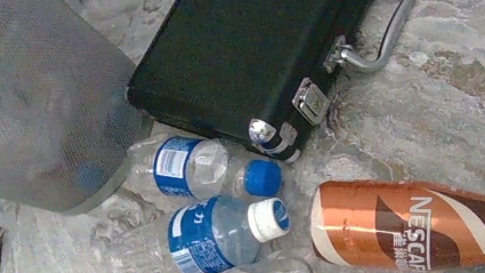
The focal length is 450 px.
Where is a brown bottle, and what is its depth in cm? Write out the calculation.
Location: (431, 224)
Endpoints: (457, 266), (459, 191)
Apparent size = sqrt((459 - 457)^2 + (266 - 191)^2) = 75 px
Real size: about 4.5 cm
Depth = focal length * real size / apparent size = 450 * 4.5 / 75 = 27.0 cm
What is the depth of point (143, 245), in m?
0.452
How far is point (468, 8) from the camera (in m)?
0.366
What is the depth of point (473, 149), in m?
0.319
